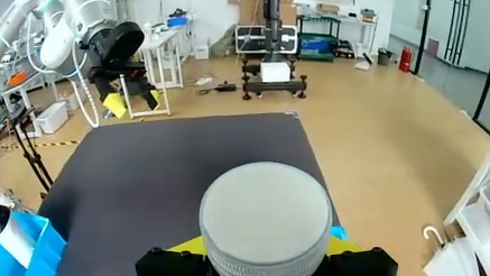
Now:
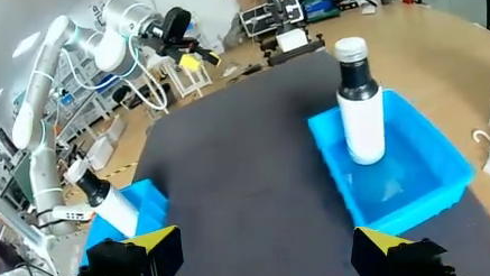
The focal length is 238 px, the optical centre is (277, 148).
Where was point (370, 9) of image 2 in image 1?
[364, 65]
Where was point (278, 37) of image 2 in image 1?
[262, 64]
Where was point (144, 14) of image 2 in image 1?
[98, 16]
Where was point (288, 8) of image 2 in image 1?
[284, 38]
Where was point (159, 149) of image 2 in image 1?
[78, 171]
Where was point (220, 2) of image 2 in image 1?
[222, 8]
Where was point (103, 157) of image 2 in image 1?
[56, 122]
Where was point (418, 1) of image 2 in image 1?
[414, 72]
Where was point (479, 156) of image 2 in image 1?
[423, 254]
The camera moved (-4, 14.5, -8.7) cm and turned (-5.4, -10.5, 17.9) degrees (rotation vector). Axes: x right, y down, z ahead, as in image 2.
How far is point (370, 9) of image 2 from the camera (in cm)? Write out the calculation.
Match in image 1: (364, 65)
Lens distortion: too large to triangulate
Depth ≈ 329.1 cm
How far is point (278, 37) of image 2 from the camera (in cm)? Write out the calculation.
Match in image 1: (262, 64)
Lens distortion: too large to triangulate
Depth ≈ 243.8 cm
